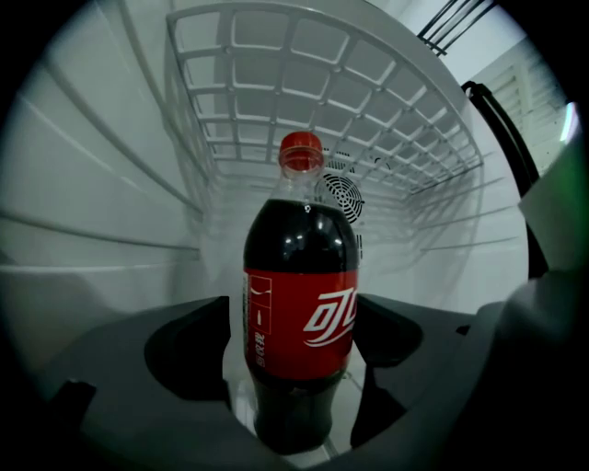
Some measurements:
A string stretched from the cola bottle at x=299, y=248 to the round fan vent at x=339, y=195 would measure 6 inches.
The range from the camera to the round fan vent at x=339, y=195 is 7 inches.
The cola bottle at x=299, y=248 appears at a camera distance of 2 inches.
